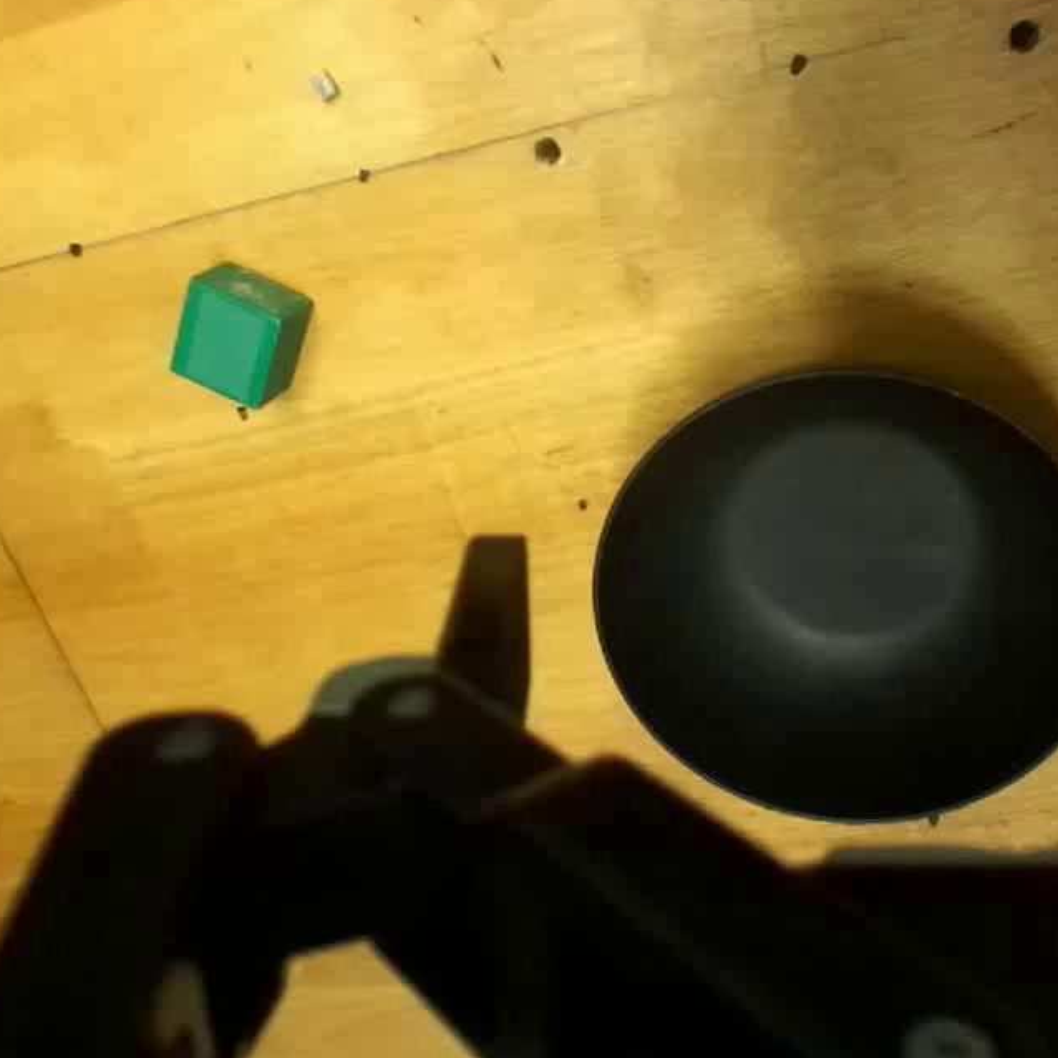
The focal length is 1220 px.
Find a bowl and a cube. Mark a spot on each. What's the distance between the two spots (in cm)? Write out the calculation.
Bowl: at (856, 521), depth ≈ 43.5 cm
Cube: at (237, 339), depth ≈ 43.1 cm
Difference across the image ≈ 22.9 cm
Depth difference = 43.5 − 43.1 = 0.4 cm
Straight-line distance = √(difference across the image² + depth difference²) = √(22.9² + 0.4²) = 22.9 cm
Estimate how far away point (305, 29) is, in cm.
41.5
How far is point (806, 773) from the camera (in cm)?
42.0
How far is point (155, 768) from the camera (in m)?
0.101
